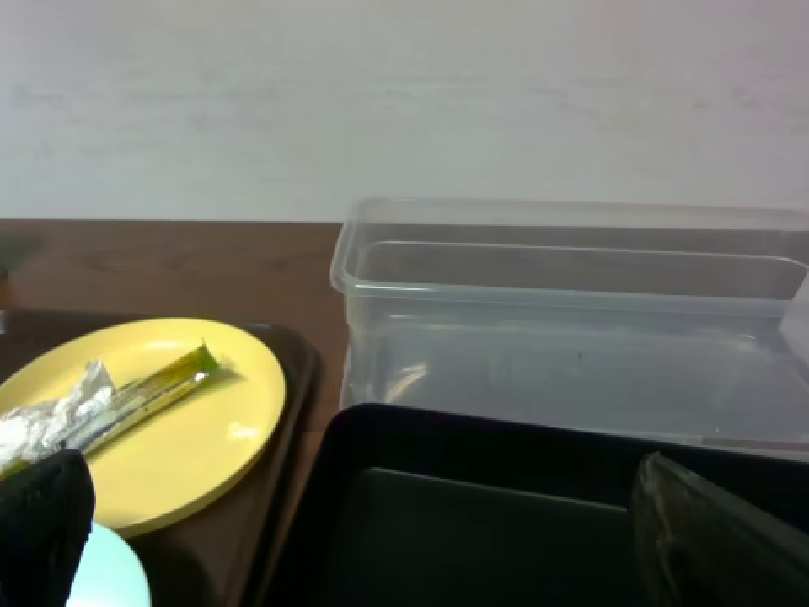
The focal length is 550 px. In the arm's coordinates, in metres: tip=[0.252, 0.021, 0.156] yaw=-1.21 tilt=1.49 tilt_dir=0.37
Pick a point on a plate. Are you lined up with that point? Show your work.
Plate: at (182, 420)
Going straight down, the gripper lands: below the image
Offset right in the image ≈ -0.119 m
Offset up in the image ≈ 0.195 m
Image right, in the arm's axes = (cos(yaw), sin(yaw)) = (cos(-1.21), sin(-1.21)) = (0.353, -0.936)
Image up, in the arm's axes = (-sin(yaw), cos(yaw)) = (0.936, 0.353)
Move = offset right × image right + offset up × image up = -0.119 × (0.353, -0.936) + 0.195 × (0.936, 0.353) = (0.141, 0.180) m
Goal = tip + move = (0.252, 0.021) + (0.141, 0.180) = (0.393, 0.201) m
Distance to move = √(0.141² + 0.180²) = 0.229 m
Lined up (within 0.02 m)? 0.229 ≥ 0.02, so no
